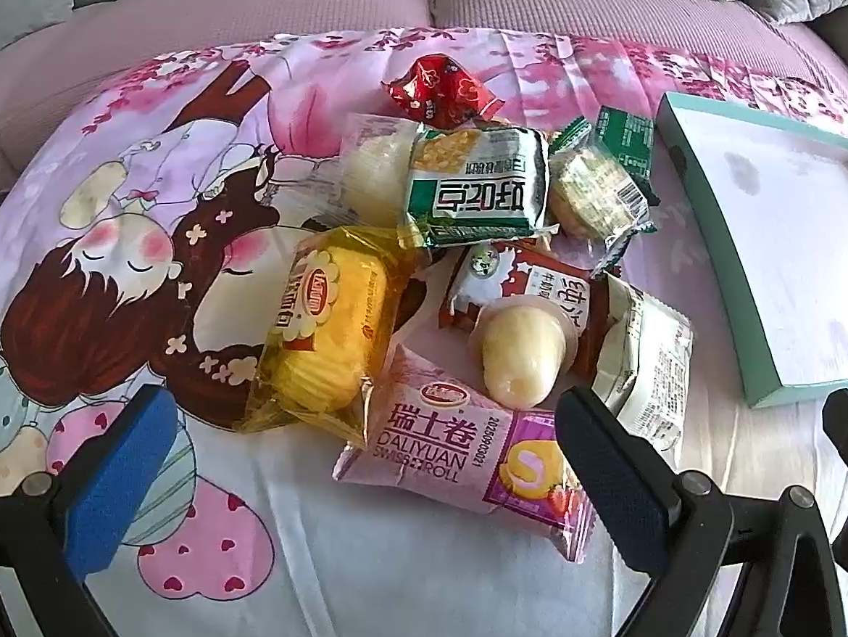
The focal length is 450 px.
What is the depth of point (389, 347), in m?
0.21
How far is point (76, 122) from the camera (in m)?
0.39
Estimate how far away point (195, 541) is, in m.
0.16
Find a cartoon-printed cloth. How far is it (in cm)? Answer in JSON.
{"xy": [77, 228], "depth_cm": 28.2}
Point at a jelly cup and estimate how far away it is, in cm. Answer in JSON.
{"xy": [519, 349], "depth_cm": 16.6}
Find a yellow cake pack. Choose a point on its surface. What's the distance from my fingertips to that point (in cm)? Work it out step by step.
Where the fingertips would meet: pixel (363, 377), depth ≈ 13.1 cm
Yellow cake pack: pixel (330, 334), depth ≈ 17.2 cm
Forward = object depth − fingertip depth = 17.2 − 13.1 = 4.1 cm
Right of the fingertips ≈ -1.3 cm
Down from the fingertips ≈ -0.7 cm
Total distance = √(forward² + right² + down²) = √(4.1² + (-1.3)² + (-0.7)²) = 4.4 cm
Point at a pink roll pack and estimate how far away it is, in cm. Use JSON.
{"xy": [460, 452], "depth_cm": 14.6}
